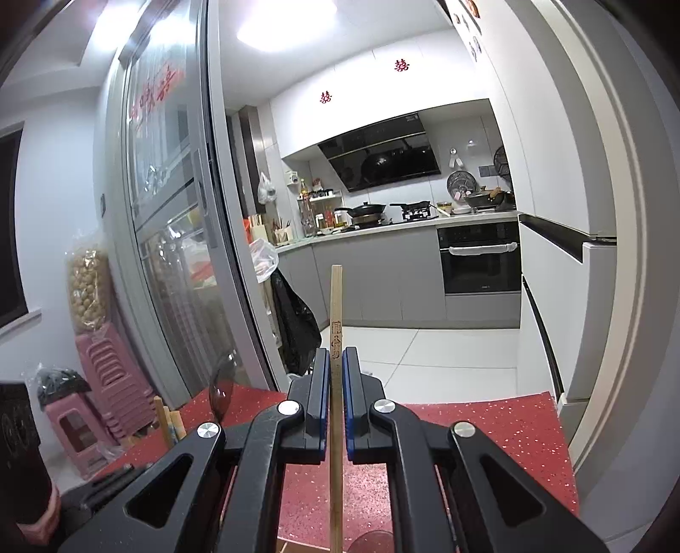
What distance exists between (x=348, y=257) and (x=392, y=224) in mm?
443

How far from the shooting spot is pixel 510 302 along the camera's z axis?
1.417 metres

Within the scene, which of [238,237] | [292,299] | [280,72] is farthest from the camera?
[280,72]

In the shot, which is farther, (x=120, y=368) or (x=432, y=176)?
(x=432, y=176)

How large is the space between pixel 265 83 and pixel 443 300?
2329mm

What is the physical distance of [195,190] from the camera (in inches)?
19.22

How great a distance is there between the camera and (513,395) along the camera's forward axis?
952mm

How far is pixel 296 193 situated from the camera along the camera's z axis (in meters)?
2.278

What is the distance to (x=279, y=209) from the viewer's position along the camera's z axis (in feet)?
7.492

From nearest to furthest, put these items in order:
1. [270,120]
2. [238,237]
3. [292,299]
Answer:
[238,237]
[292,299]
[270,120]

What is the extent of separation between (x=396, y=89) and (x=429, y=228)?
3.408ft

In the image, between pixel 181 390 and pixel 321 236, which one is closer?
pixel 181 390

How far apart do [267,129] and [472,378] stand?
2.618 meters

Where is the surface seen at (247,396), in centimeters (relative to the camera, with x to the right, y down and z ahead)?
(-19.3, 23.6, 52.9)

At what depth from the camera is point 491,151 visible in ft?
4.905

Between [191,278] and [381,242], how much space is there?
1.384 m

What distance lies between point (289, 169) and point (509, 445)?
96.37 inches

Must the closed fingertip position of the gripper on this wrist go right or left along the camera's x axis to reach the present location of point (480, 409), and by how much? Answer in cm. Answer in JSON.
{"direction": "right", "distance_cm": 23.8}

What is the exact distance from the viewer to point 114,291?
106.5 centimetres

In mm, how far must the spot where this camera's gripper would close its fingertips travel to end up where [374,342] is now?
1759

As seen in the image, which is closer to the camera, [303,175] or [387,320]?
[387,320]

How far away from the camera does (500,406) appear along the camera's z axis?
33.3 cm

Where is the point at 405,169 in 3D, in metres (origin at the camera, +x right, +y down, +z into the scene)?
(0.579, -0.980, 1.891)

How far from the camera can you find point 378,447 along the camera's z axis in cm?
6.5

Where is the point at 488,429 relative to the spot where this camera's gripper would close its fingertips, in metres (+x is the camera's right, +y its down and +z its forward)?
(0.230, 0.171, 0.169)

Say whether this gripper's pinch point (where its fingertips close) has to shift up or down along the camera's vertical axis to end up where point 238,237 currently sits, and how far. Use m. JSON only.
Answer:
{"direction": "up", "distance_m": 0.146}

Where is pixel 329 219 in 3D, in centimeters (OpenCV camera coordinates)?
(-3.6, -65.3, 234.9)
